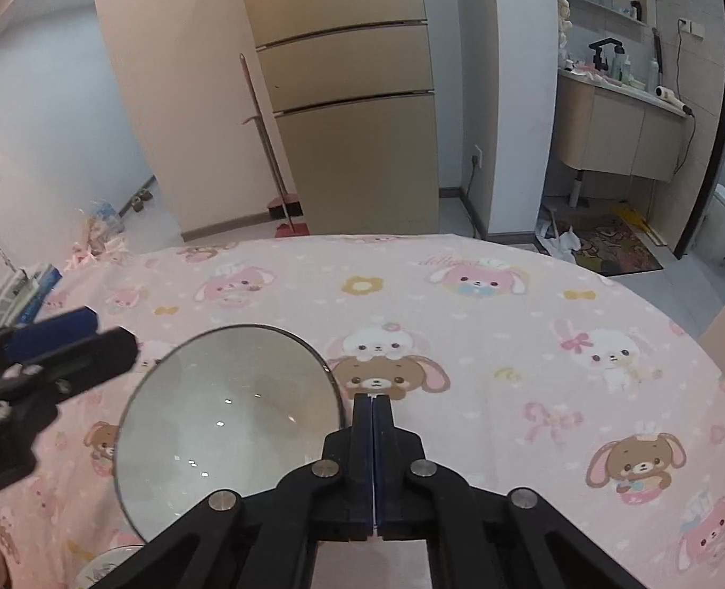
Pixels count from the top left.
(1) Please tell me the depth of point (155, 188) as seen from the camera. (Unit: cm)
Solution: approx. 287.3 centimetres
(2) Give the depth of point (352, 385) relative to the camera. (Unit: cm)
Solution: approx. 22.2 centimetres
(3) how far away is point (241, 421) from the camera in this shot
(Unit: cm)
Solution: approx. 14.0 centimetres
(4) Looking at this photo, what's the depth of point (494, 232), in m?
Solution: approx. 1.386 metres
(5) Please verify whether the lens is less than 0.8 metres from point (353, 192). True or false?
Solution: false
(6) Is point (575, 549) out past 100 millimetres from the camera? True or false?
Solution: false
